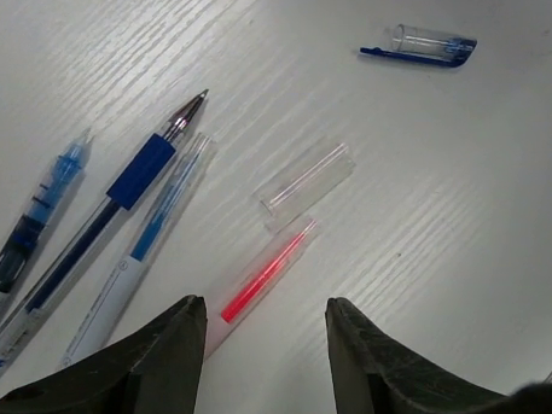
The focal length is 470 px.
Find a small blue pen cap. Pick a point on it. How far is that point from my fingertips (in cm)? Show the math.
Where the fingertips would meet: pixel (263, 305), depth ≈ 14.9 cm
Small blue pen cap: pixel (406, 42), depth ≈ 19.2 cm
Ahead = object depth - fingertip depth = 19.2 - 14.9 = 4.3 cm
Right of the fingertips ≈ 5.7 cm
Down from the fingertips ≈ -10.3 cm
Distance = sqrt(ahead^2 + right^2 + down^2) = sqrt(4.3^2 + 5.7^2 + (-10.3)^2) = 12.5 cm
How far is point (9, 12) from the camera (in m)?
0.17
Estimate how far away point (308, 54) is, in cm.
18.8
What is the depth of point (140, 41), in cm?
17.5
